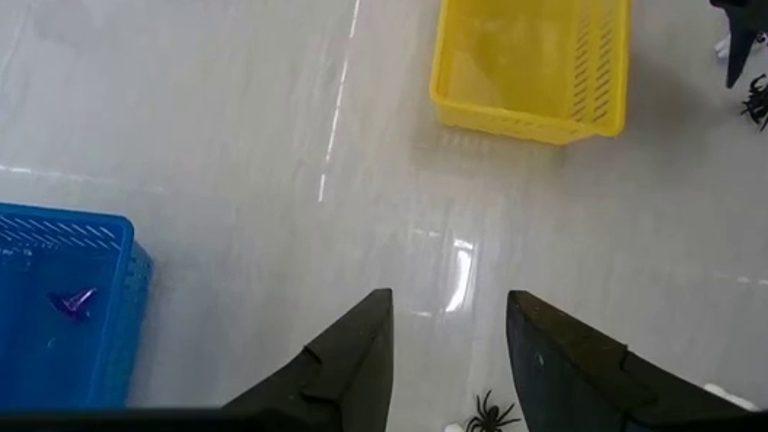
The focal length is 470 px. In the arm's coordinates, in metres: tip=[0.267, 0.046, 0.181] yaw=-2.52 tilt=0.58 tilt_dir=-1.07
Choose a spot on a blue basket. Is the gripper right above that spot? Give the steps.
Blue basket: at (26, 304)
Where the gripper would land: (404, 328)
Error right in the image ≈ -0.220 m
Error up in the image ≈ 0.012 m
Image right, in the arm's axes = (cos(yaw), sin(yaw)) = (cos(-2.52), sin(-2.52)) = (-0.813, -0.582)
Image up, in the arm's axes = (-sin(yaw), cos(yaw)) = (0.582, -0.813)
Move = error right × image right + error up × image up = -0.220 × (-0.813, -0.582) + 0.012 × (0.582, -0.813) = (0.186, 0.118) m
Target = tip + move = (0.267, 0.046) + (0.186, 0.118) = (0.453, 0.164) m
Distance to move = √(0.186² + 0.118²) = 0.220 m
Lined up (within 0.02 m)? 0.220 ≥ 0.02, so no
